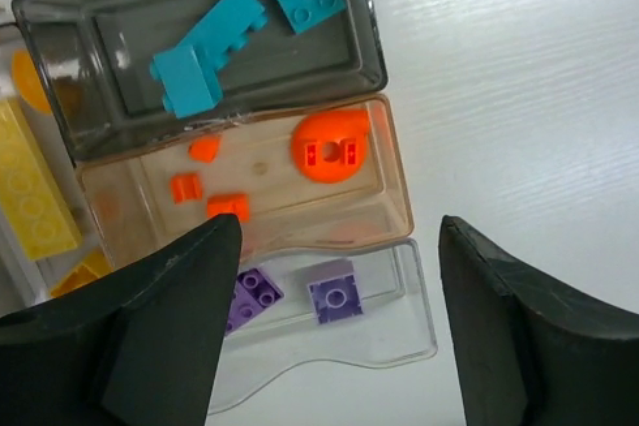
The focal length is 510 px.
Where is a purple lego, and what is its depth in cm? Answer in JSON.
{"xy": [334, 293], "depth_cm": 33.2}
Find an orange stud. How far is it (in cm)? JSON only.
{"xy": [187, 188], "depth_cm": 31.5}
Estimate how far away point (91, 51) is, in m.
0.292
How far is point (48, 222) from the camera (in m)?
0.305
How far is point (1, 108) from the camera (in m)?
0.287
